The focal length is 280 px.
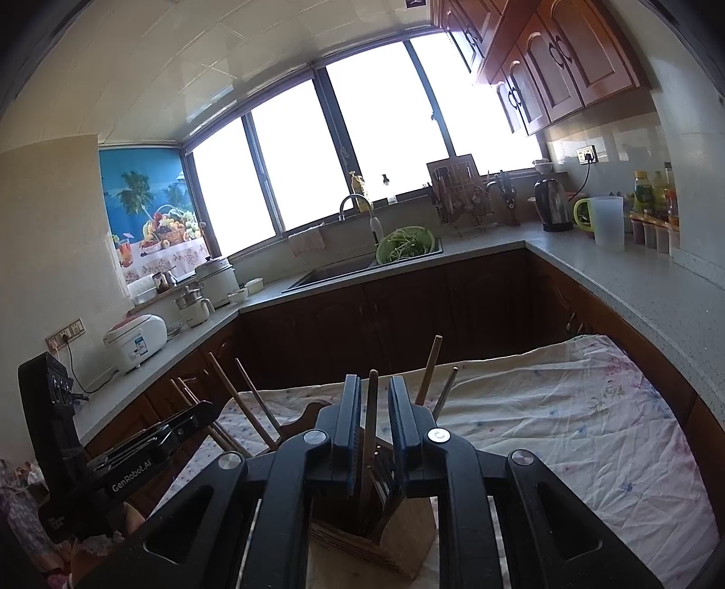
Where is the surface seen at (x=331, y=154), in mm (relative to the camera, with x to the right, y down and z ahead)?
(-250, -1078, 1700)

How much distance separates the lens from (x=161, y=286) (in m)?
1.44

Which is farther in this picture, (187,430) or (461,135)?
(461,135)

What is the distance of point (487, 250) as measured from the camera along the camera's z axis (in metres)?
1.02

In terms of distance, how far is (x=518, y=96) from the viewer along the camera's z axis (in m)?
0.92

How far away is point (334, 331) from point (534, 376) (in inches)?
41.02

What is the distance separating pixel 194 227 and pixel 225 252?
1.200 ft

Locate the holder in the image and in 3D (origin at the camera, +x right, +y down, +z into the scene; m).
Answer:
(390,530), at (0.014, 0.140, 0.137)

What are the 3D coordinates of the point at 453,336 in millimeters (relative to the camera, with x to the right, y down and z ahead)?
(380, 113, 1206)

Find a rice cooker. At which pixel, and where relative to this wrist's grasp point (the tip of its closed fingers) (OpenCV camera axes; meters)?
(136, 340), offset (-1.063, 0.098, 0.819)

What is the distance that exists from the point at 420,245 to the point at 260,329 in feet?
3.06

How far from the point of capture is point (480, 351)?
3.948ft

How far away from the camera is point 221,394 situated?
1162 millimetres

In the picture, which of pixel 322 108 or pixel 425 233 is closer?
pixel 425 233

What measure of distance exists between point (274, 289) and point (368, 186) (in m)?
0.87

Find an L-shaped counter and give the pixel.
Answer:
(635, 281)

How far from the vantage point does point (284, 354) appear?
1.45m

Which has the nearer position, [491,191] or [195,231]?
[491,191]

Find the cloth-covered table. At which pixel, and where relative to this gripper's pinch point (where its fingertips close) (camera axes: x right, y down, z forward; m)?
(567, 417), offset (0.265, 0.106, 0.154)

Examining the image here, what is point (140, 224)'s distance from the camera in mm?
1396

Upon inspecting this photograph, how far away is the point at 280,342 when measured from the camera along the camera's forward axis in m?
1.42
